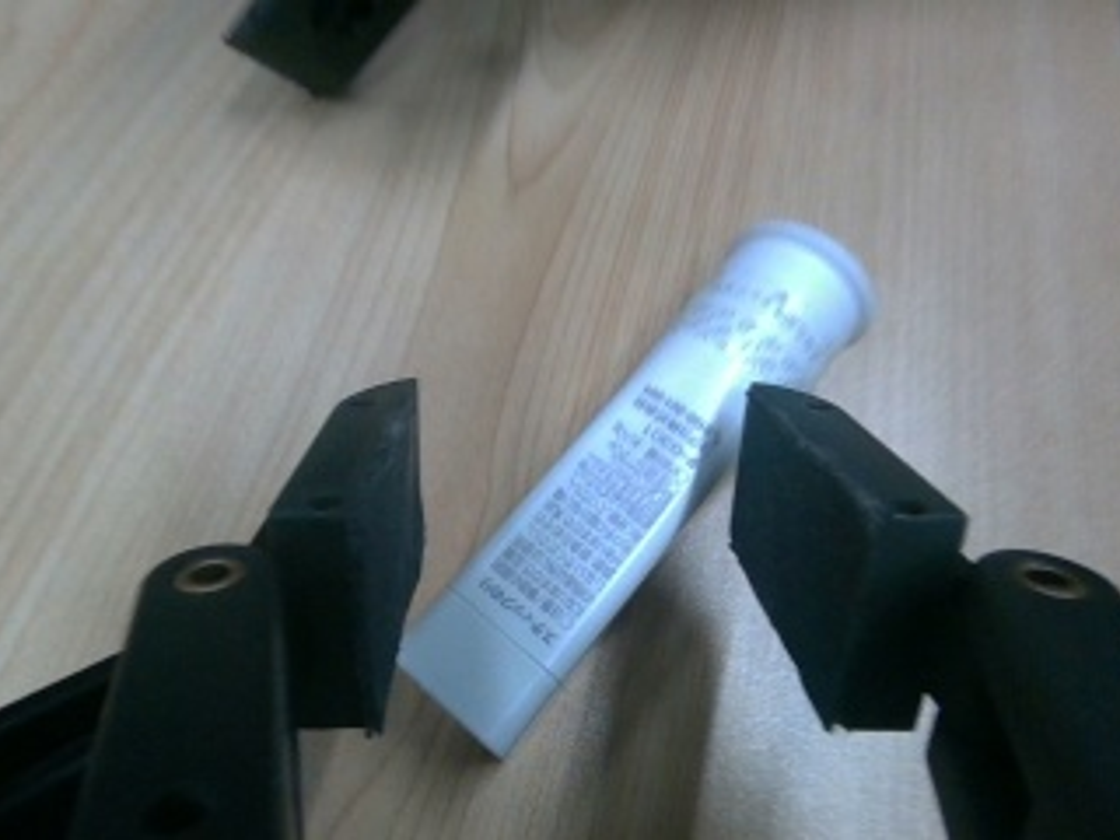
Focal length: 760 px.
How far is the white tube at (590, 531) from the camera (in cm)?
12.1
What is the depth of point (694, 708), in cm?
11.1
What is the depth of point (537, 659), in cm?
10.5
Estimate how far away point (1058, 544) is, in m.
0.122
